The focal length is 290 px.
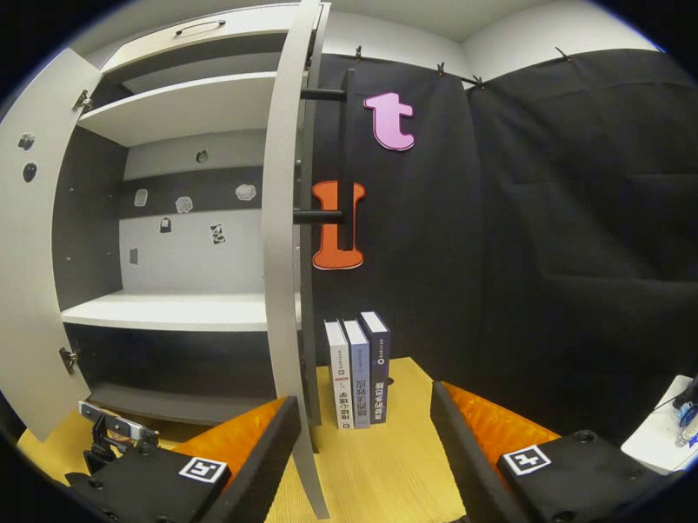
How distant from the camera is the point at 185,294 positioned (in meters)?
0.47

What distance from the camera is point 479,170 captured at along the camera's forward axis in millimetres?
883

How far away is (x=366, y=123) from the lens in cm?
81.3

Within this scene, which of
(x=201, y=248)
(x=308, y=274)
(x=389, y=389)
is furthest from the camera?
(x=389, y=389)

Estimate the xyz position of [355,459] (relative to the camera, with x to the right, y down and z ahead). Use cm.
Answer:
(0.8, 39.0, 36.6)

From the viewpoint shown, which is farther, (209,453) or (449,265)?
(449,265)

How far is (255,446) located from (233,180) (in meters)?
0.56

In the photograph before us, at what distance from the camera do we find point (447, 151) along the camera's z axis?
863mm

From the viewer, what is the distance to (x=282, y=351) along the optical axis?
0.12 metres

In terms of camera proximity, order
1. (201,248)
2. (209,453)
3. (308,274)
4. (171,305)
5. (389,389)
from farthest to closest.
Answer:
(389,389), (201,248), (171,305), (308,274), (209,453)

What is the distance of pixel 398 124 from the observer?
83.3cm

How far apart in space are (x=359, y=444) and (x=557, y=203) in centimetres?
88.3

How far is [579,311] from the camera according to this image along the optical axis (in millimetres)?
565

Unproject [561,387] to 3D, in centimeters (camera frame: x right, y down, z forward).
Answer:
(63.4, 41.8, 56.0)

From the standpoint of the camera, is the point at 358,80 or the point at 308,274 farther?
the point at 358,80

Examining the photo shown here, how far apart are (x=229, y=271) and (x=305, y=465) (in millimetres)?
465

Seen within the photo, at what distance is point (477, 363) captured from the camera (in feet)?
2.84

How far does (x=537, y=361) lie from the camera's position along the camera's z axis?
0.66 m

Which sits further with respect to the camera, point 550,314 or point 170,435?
point 550,314

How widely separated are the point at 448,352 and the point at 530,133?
3.024ft

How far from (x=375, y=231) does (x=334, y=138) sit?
1.195ft

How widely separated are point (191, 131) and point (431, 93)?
0.87 meters

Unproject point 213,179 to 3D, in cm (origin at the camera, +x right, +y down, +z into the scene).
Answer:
(-28.5, -19.9, 51.0)
